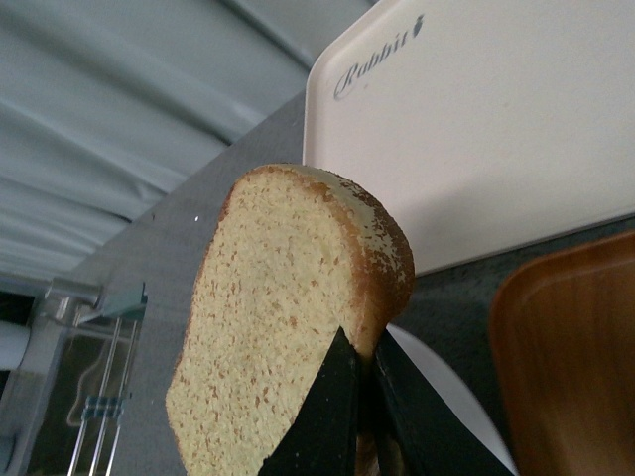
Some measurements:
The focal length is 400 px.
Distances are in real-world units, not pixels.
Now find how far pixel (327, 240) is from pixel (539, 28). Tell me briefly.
Around 216 mm.
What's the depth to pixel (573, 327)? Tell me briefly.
170 mm, roughly.
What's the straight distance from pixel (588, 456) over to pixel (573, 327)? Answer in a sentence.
It comes to 50 mm.
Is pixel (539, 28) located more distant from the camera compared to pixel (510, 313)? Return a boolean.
True
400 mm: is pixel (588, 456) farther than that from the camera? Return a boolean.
False
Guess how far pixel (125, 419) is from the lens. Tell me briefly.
555 mm or so.
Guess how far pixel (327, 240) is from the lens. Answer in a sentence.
Its depth is about 104 mm.
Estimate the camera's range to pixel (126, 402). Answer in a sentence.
That's 574 mm.
